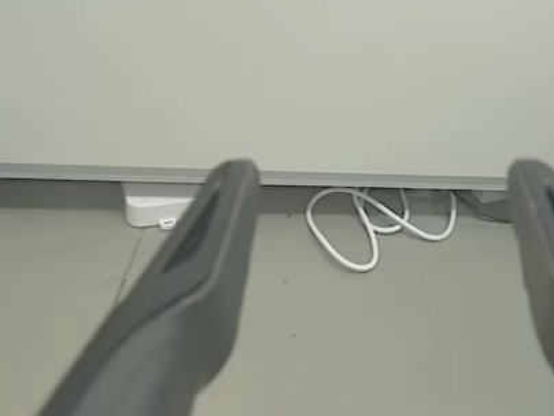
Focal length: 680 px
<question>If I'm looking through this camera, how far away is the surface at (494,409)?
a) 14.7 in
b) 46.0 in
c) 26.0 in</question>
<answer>c</answer>
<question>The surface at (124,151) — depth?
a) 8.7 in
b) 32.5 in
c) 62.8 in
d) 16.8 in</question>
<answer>b</answer>
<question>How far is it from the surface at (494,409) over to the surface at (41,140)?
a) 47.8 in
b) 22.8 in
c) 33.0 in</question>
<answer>b</answer>
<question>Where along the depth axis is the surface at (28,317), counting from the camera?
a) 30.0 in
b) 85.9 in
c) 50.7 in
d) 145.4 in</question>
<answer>a</answer>
